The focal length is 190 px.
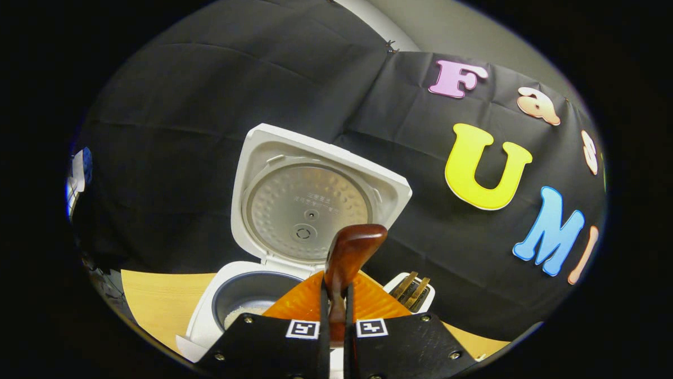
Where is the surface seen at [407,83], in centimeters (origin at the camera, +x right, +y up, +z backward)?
(32.4, 54.9, -64.7)

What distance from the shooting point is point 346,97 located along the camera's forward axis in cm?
80.5

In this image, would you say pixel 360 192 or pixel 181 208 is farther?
pixel 181 208

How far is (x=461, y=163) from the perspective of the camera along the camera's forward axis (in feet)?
1.75

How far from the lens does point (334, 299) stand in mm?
95

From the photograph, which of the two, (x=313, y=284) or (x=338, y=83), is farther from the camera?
(x=338, y=83)

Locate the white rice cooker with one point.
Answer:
[211, 313]

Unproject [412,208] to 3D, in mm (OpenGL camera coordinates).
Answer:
(278, -78, -620)

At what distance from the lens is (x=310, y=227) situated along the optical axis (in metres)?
0.24

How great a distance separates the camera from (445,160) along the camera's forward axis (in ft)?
1.87

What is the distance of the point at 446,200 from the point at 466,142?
264 millimetres

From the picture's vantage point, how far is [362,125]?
0.75m

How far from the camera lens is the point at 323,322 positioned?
0.07 m

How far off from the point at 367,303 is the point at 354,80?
3.232ft

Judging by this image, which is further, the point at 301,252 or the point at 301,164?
the point at 301,252

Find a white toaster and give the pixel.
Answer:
(410, 290)

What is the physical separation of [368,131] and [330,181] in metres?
0.61

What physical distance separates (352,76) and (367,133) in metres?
0.40

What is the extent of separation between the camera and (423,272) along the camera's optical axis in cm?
55.3

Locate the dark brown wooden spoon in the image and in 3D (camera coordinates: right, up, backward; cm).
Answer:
(347,258), at (0.6, -4.1, -9.0)
